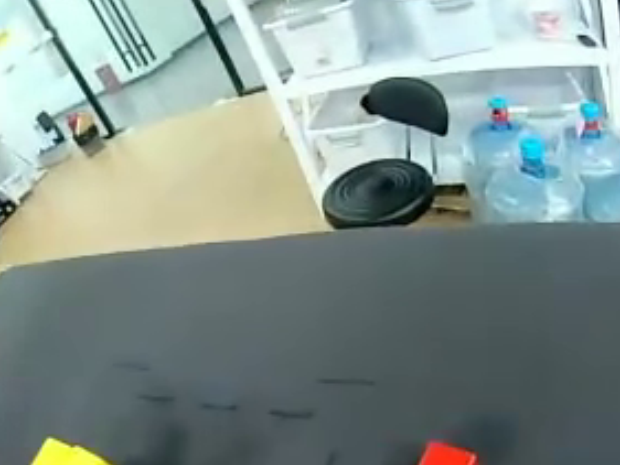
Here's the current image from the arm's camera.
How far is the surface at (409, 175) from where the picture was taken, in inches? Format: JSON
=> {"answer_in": 49.0}
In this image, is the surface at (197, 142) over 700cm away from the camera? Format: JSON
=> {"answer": false}
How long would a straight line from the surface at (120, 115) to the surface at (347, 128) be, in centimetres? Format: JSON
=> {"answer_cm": 302.8}
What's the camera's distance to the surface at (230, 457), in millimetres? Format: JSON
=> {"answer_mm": 309}
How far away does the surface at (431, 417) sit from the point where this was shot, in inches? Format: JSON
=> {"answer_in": 11.3}
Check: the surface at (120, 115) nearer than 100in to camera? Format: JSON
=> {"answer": false}
